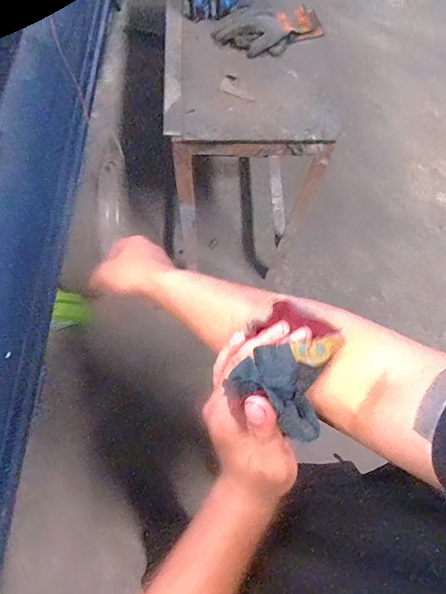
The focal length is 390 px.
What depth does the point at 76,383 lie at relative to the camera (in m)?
1.306

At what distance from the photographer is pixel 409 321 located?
1.679 meters

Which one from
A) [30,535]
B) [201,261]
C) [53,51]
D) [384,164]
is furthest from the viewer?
[384,164]

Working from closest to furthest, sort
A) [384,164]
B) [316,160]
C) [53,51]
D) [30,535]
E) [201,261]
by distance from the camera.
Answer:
1. [53,51]
2. [316,160]
3. [201,261]
4. [30,535]
5. [384,164]

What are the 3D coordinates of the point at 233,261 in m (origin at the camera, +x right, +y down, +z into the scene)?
(0.028, -0.092, 1.024)

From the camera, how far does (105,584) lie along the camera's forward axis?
121.1 centimetres

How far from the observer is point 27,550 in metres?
1.189

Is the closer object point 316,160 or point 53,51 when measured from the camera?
point 53,51

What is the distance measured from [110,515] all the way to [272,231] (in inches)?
41.27

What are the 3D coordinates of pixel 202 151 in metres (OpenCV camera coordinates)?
(-0.044, -0.319, 0.862)

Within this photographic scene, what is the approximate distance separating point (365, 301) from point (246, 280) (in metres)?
0.869

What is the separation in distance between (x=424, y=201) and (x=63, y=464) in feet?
5.905

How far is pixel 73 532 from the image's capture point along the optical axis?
1.240 m

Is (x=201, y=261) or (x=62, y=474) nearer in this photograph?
(x=201, y=261)

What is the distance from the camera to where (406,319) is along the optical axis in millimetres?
1671

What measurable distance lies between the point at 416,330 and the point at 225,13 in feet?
4.626

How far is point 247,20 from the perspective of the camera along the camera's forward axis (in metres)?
0.914

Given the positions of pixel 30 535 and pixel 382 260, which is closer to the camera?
pixel 30 535

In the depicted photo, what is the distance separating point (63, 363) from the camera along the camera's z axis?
1.298 meters

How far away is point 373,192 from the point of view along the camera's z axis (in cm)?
162.6

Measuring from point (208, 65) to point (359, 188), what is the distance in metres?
0.962

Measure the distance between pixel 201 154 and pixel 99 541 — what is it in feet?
3.953

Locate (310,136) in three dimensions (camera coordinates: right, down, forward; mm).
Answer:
(183, -337, 823)
